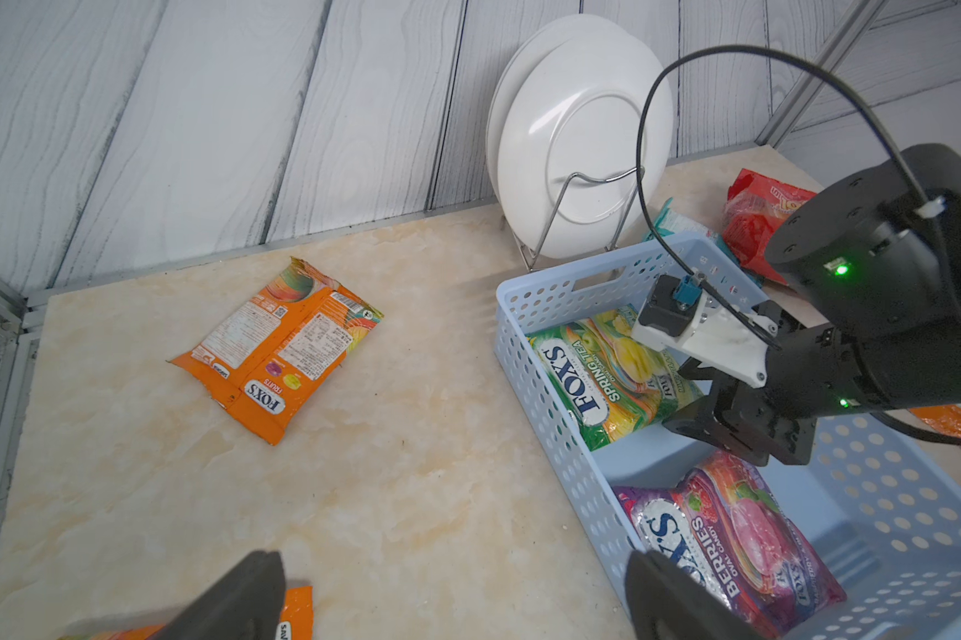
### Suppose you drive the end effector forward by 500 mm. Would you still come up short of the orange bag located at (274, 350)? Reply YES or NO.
NO

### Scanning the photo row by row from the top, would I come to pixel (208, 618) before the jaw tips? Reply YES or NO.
NO

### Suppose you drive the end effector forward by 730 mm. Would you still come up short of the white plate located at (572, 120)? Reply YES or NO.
NO

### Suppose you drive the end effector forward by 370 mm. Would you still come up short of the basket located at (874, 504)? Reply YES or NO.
NO

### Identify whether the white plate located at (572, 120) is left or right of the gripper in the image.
right

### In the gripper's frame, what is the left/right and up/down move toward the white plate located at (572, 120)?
right: 119 mm, then up: 110 mm

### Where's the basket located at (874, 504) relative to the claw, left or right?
right

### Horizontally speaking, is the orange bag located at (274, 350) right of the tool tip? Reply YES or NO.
NO

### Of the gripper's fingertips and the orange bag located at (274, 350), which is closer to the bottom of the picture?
the gripper's fingertips

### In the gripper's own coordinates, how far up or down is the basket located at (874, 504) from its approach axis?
down: 159 mm

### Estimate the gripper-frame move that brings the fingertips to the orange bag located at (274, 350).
left: 162 mm, then down: 75 mm, then forward: 255 mm

